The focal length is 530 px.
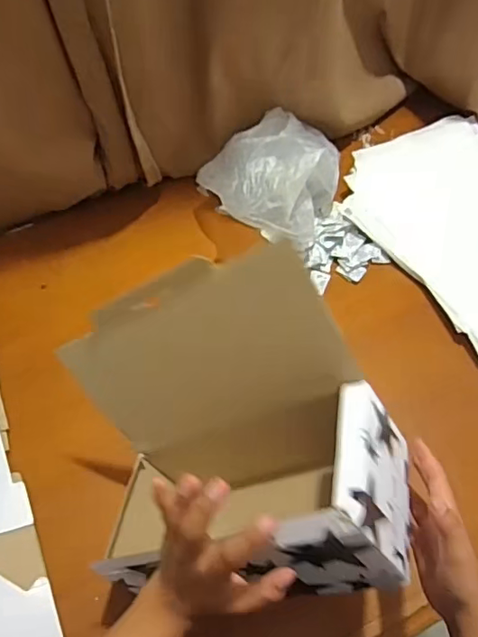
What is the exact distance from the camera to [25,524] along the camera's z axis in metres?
0.61

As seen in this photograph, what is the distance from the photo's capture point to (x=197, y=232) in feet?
2.93

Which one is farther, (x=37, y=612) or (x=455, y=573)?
(x=37, y=612)

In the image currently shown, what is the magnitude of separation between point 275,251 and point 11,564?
465 mm

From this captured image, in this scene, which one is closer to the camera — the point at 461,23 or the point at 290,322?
the point at 290,322

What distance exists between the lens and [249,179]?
786 mm

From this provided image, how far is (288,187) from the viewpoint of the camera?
30.53 inches

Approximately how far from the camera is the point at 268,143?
785mm

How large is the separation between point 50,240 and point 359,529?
70.0cm

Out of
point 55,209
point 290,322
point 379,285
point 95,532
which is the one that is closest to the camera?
point 290,322

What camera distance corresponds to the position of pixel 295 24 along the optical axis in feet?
2.45

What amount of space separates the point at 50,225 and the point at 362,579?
730mm

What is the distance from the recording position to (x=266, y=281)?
1.439 feet

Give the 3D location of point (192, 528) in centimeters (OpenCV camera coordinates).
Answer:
(-3.1, 13.8, 32.8)

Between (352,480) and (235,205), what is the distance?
19.20 inches

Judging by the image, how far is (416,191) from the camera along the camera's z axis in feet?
2.93

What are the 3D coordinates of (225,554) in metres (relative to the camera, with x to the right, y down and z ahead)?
(-0.009, 0.153, 0.320)

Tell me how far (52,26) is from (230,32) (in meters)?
0.21

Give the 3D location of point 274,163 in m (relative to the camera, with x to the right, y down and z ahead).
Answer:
(0.051, -0.196, 0.785)

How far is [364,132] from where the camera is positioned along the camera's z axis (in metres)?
1.01

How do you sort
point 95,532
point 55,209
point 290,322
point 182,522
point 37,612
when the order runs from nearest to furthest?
point 182,522
point 290,322
point 37,612
point 95,532
point 55,209

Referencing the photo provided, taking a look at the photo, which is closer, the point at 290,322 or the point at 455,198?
the point at 290,322

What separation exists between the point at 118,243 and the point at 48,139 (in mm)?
168
